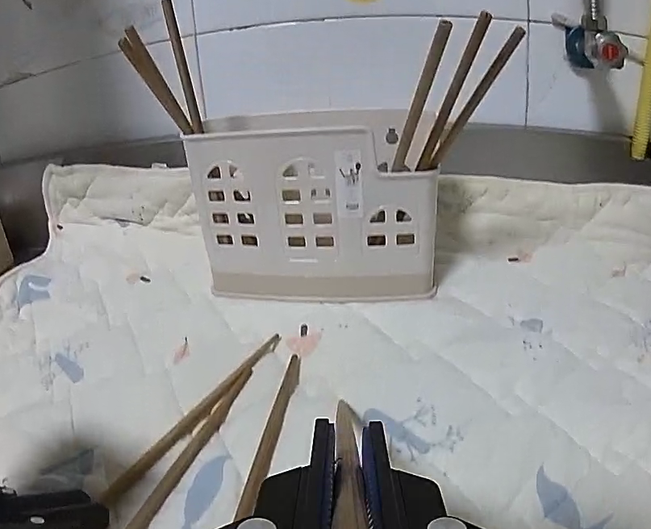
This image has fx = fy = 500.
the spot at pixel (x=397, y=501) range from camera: 0.08 m
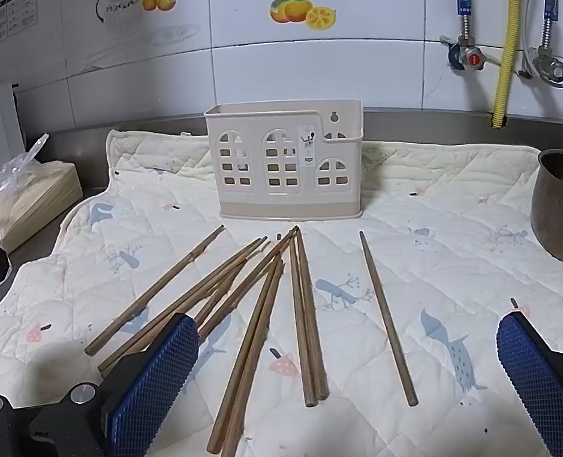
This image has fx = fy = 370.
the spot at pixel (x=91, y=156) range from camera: 0.65 m
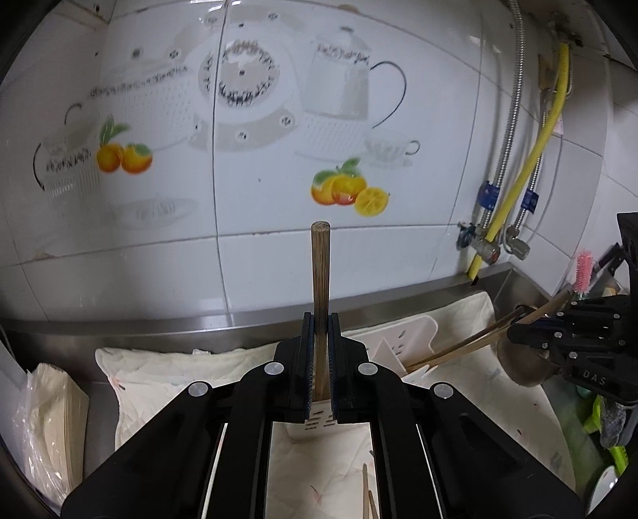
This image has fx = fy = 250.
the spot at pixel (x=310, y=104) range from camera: 0.20 m
